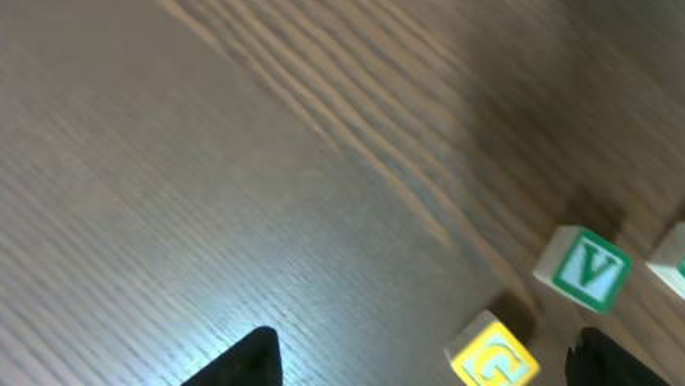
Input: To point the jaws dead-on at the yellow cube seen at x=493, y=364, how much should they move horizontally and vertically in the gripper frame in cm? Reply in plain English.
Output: The offset is 3.3 centimetres to the right and 10.7 centimetres down.
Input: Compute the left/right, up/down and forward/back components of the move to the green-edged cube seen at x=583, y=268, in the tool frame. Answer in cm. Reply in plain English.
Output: The TCP reaches the green-edged cube seen at x=583, y=268 after a tool-frame translation of 7.5 centimetres to the right, 7.2 centimetres down and 12.6 centimetres forward.
